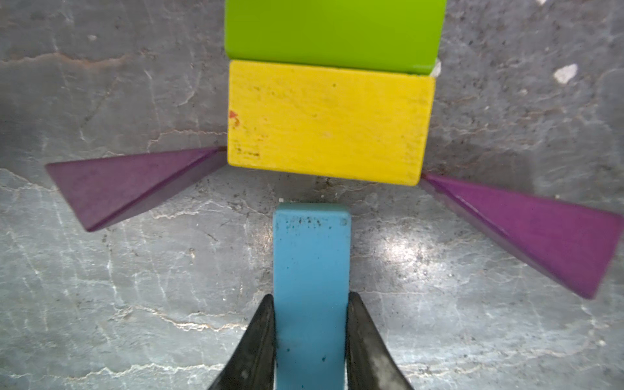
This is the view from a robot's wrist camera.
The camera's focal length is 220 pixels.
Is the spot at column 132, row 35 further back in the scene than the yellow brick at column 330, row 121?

yes

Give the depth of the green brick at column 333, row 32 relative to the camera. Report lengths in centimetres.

6.0

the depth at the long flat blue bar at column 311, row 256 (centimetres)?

8.0

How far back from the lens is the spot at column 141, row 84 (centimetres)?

9.5

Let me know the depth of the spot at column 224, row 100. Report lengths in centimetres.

9.4

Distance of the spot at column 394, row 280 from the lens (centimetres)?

10.1

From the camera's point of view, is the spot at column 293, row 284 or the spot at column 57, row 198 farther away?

spot at column 57, row 198

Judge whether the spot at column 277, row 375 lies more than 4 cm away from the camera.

yes

